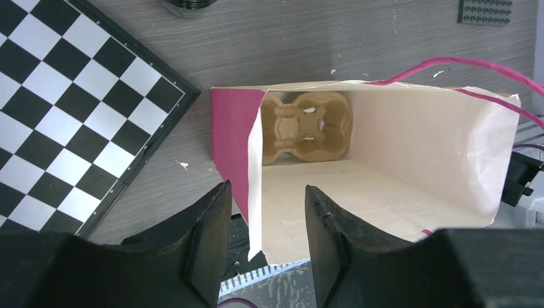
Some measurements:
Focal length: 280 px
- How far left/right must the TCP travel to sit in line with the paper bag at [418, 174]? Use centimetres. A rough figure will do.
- 17 centimeters right
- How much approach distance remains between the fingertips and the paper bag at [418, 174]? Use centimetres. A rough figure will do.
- approximately 10 centimeters
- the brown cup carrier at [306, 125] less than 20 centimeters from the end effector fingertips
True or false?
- false
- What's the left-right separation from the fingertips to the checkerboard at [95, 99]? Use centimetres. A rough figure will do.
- 21 centimeters left
